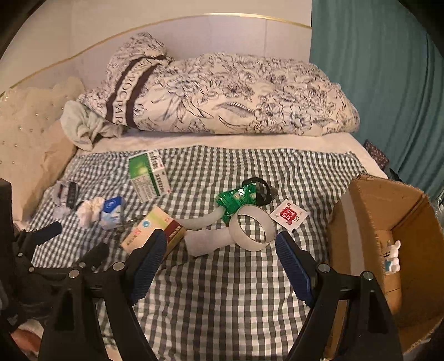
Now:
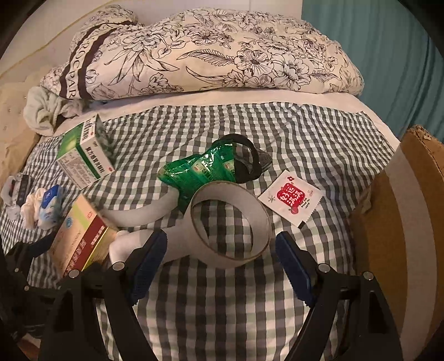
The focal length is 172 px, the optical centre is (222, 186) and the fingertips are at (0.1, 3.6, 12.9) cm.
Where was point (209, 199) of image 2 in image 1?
[242, 214]
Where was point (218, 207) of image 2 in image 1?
[245, 219]
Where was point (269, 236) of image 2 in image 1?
[274, 236]
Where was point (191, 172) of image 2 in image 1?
[233, 198]
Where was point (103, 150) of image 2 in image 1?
[166, 177]
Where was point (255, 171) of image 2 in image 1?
[268, 199]
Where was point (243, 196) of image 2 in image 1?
[261, 213]
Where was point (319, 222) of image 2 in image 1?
[304, 229]
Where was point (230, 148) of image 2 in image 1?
[254, 185]
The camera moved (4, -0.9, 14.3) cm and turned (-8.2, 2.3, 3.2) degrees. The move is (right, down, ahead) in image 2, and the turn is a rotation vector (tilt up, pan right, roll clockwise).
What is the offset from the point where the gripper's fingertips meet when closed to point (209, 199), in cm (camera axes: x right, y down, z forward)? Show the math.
Match in image 1: (242, 214)
Lens distortion: small
Corrected for the turn = (242, 214) rotated by (8.2, -2.3, -3.2) degrees = (236, 188)
Shift in x = 236 - 209 = 27 px
Pixels from centre = 236 - 222 = 14 px
Depth = (focal length * move right - pixels from centre * move ahead) / shift = (172 * 4 - 14 * 14.3) / 27 = (688 - 200.2) / 27 = 487.8 / 27 = 18.1 cm
Right of the camera = (x - centre x) * depth / focal length = (209 - 222) * 18.1 / 172 = -1.4 cm
Down from the camera = (y - centre y) * depth / focal length = (199 - 186) * 18.1 / 172 = 1.4 cm
From the fingertips = (right, down, depth) - fingertips = (-1.4, 1.4, 18.1) - (0.1, 3.6, 12.9) = (-1.5, -2.2, 5.2) cm
Would the fingertips close on that exact spot? no
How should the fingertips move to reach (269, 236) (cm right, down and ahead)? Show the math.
Match in image 1: (274, 236)
Lens distortion: too large to triangulate
Estimated depth ~ 15.2 cm
Right of the camera ~ 4.4 cm
Down from the camera ~ 4.7 cm
From the fingertips = (right, down, depth) - fingertips = (4.4, 4.7, 15.2) - (0.1, 3.6, 12.9) = (4.3, 1.1, 2.3) cm
Would the fingertips close on that exact spot? no
